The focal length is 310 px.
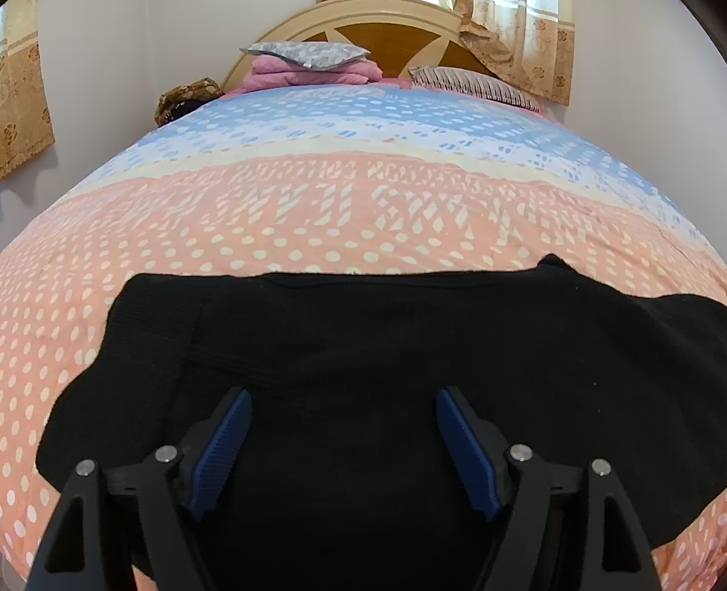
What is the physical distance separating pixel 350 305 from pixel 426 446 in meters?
0.067

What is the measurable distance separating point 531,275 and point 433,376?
0.088 metres

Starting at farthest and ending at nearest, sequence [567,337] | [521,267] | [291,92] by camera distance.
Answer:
[291,92] > [521,267] > [567,337]

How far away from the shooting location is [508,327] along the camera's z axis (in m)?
0.133

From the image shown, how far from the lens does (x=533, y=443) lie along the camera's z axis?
95 mm

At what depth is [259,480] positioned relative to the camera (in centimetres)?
8.2

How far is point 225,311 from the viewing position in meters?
0.121

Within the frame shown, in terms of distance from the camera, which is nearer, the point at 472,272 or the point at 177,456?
the point at 177,456

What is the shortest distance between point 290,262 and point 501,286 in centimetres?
12.3

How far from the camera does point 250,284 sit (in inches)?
5.25

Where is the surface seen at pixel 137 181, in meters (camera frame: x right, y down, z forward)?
(-0.300, -0.160, 0.310)

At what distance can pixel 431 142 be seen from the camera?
1.295ft

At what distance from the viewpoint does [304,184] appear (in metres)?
0.270

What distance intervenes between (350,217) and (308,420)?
0.537 ft

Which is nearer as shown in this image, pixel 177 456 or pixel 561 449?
pixel 177 456

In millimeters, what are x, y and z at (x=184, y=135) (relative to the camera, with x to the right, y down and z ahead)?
(-344, -321, 468)

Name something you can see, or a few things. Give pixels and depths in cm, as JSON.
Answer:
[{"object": "grey pillow", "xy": [306, 56], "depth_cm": 94.2}, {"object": "striped pillow", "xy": [471, 83], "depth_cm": 116.2}, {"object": "bed", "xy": [331, 206], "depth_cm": 24.0}]

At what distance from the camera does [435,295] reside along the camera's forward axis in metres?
0.143
